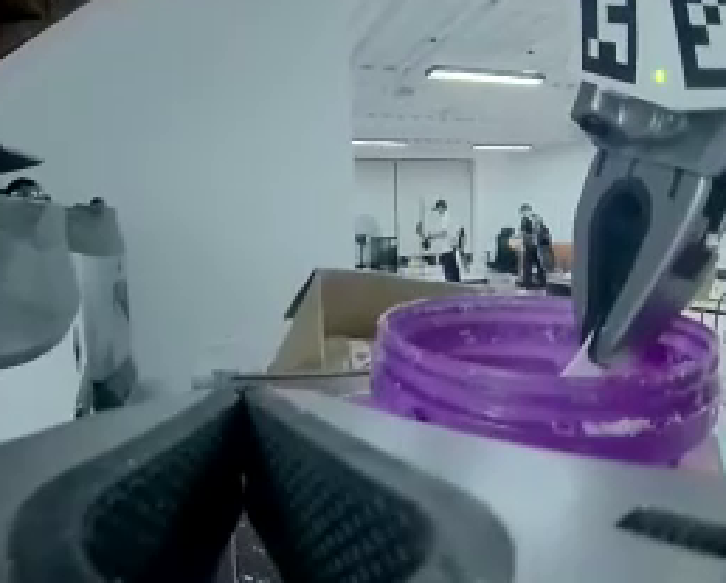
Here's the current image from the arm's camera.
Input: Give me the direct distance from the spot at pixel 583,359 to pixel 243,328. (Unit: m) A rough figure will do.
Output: 1.5 m
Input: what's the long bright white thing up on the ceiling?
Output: it's a ceiling light.
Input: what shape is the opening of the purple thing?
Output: round
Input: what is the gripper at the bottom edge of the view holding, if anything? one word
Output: nothing
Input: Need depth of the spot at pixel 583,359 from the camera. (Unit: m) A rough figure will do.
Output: 0.2 m
